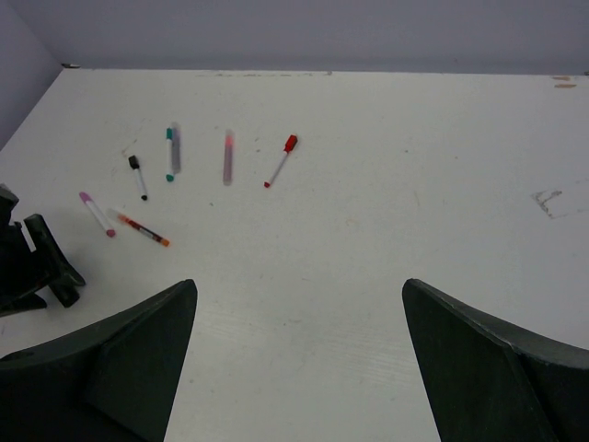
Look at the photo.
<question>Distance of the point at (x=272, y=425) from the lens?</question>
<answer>about 41.7 centimeters</answer>
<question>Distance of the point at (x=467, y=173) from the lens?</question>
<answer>about 53.6 centimeters</answer>
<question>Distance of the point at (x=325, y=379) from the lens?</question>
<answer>about 43.2 centimeters</answer>
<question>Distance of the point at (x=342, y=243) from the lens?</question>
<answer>about 51.5 centimeters</answer>
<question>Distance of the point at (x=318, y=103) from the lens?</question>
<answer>about 65.7 centimeters</answer>
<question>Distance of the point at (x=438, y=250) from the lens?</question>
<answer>about 48.7 centimeters</answer>
